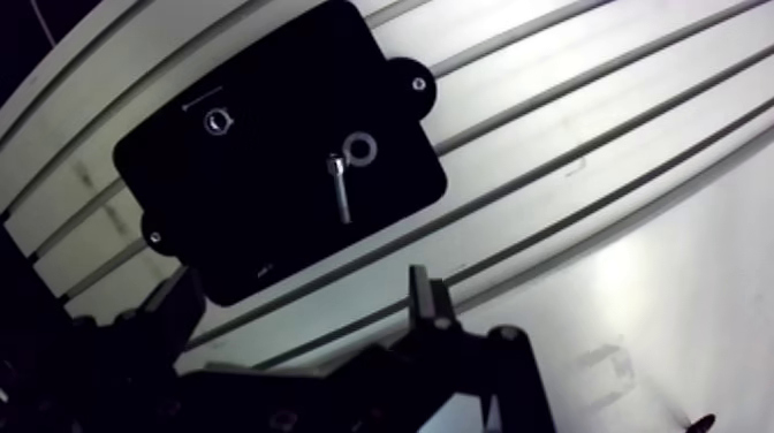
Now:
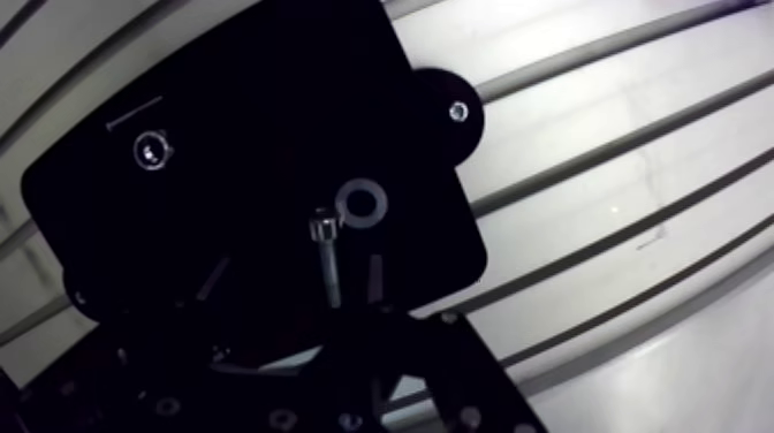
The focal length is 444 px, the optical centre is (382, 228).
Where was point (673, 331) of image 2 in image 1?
[610, 243]
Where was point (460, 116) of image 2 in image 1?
[420, 87]
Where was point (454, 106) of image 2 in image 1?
[415, 81]
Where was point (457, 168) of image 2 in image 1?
[421, 121]
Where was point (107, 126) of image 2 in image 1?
[183, 107]
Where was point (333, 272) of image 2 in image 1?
[343, 198]
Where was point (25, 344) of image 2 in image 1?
[98, 290]
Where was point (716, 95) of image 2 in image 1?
[620, 57]
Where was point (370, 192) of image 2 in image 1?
[365, 141]
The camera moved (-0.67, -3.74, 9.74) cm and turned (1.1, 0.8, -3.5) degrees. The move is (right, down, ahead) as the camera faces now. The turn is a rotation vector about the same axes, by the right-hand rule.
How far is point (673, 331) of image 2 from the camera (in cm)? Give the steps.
Match in image 1: (610, 243)
Lens distortion: too large to triangulate
Depth: about 23.9 cm
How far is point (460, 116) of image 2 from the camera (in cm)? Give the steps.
Match in image 1: (420, 87)
Lens distortion: small
With the camera's turn undone = (420, 87) rotated by (-1.1, -0.8, 3.5) degrees = (422, 99)
Shift in x = 422 - 460 = -38 px
Pixels from centre = 422 - 382 = 40 px
Depth = (focal length * move right - pixels from centre * move ahead) / shift = (444 * (-0.67) - 40 * 9.74) / (-38) = (-297.48 - 389.6) / (-38) = -687.08 / (-38) = 18.1 cm
